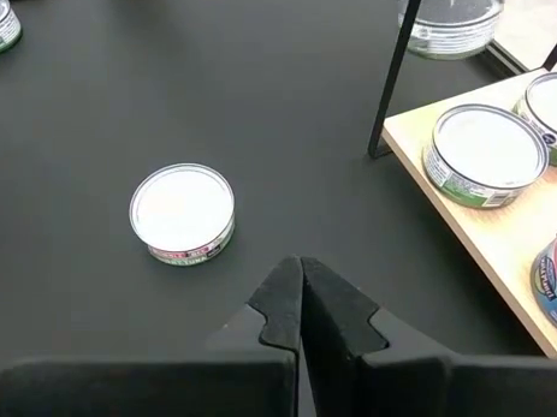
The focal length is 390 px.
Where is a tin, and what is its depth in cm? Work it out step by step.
Location: (182, 206)
Edges: (130, 214), (233, 214)
Apparent size = 233 - 130 = 103 px
True size ≈ 8.5 cm
Depth = focal length · true size / apparent size = 390 · 8.5 / 103 = 32.2 cm
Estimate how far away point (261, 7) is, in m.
0.533
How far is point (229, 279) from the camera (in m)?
0.325
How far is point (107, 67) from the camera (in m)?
0.465
